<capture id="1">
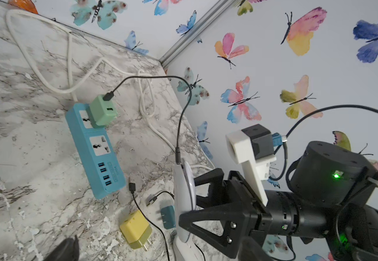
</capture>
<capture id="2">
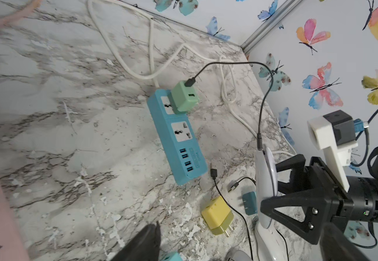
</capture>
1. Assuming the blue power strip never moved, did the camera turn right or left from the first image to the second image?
left
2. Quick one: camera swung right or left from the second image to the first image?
right
